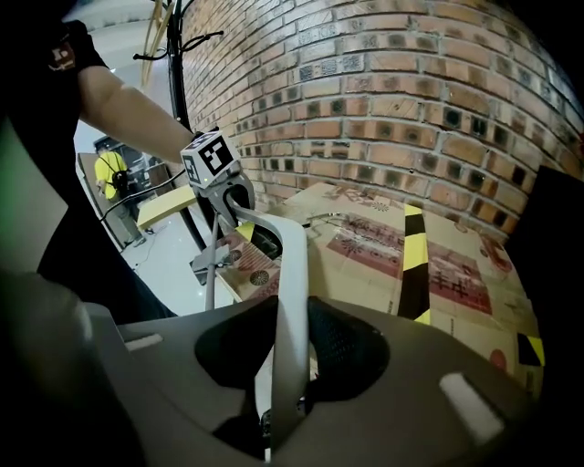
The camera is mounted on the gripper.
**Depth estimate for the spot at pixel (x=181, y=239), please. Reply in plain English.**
The picture puts the spot at pixel (x=181, y=239) at a depth of 1700 millimeters.

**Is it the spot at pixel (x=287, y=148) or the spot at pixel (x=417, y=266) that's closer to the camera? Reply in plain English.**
Depth-wise, of the spot at pixel (x=287, y=148) and the spot at pixel (x=417, y=266), the nearer is the spot at pixel (x=417, y=266).

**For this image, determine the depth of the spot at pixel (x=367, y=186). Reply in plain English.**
Measured from the camera, the spot at pixel (x=367, y=186) is 362 millimeters away.

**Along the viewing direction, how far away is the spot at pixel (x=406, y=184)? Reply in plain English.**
From the viewpoint of this photo, the spot at pixel (x=406, y=184) is 290 millimeters away.

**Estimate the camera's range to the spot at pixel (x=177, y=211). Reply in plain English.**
The spot at pixel (x=177, y=211) is at a depth of 671 millimeters.

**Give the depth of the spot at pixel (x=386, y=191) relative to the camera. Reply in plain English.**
The distance between the lens and the spot at pixel (x=386, y=191) is 333 millimeters.

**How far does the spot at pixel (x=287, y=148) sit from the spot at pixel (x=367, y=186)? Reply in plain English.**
distance from the spot at pixel (x=367, y=186) to the spot at pixel (x=287, y=148) is roughly 306 millimeters

